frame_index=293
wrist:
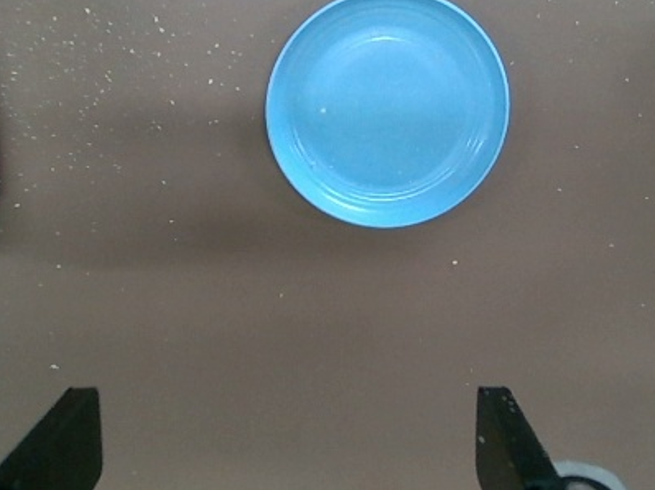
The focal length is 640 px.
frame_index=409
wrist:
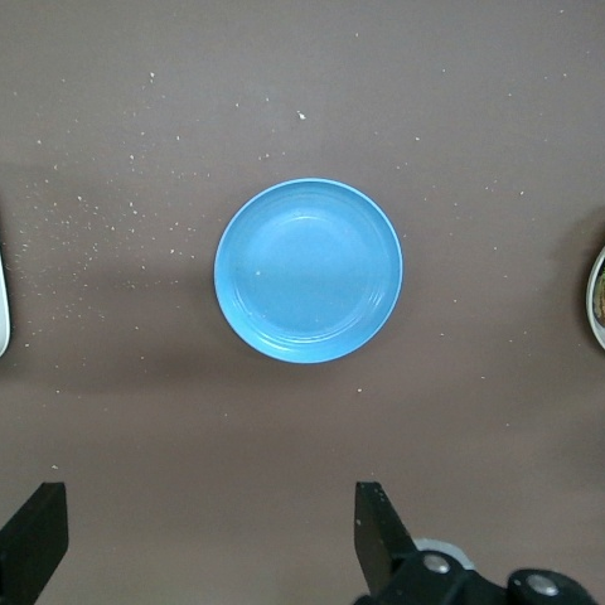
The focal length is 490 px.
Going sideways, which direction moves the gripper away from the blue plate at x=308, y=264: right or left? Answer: left
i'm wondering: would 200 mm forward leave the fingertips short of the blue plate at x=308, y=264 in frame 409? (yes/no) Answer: yes
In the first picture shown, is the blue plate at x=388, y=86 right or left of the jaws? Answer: right
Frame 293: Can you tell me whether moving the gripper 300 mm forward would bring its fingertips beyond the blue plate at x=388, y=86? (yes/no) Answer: no
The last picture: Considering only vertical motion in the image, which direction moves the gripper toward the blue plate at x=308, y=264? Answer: up
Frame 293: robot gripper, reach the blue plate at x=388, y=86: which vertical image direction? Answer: up
